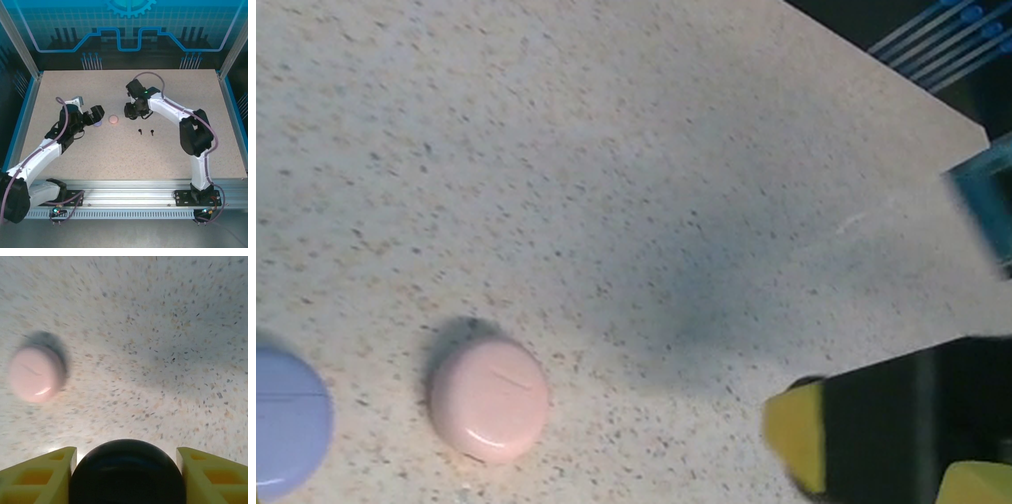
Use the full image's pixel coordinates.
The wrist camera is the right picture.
| the pink case located at (x=491, y=400) width (real) | 4.8 centimeters |
